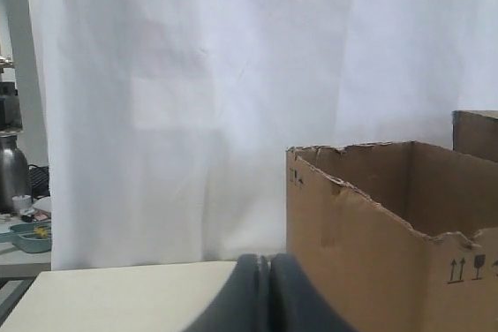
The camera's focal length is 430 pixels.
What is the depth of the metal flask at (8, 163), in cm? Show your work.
Real size ≈ 17.1 cm
Opposite edges: (5, 134), (14, 209)
Size in the image = sqrt((14 - 5)^2 + (209 - 134)^2) = 76 px
Depth = focal length * real size / size in the image = 430 * 17.1 / 76 = 96.8 cm
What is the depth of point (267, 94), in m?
0.664
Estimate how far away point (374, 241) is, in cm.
38.9
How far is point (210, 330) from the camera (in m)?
0.076
